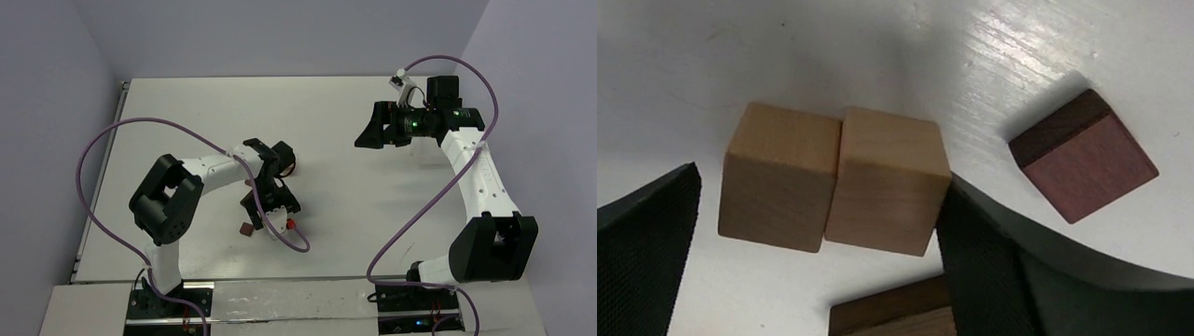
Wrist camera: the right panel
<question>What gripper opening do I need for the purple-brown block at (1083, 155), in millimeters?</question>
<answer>About 29 mm.</answer>
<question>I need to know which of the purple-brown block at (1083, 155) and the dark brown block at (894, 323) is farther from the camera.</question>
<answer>The dark brown block.</answer>
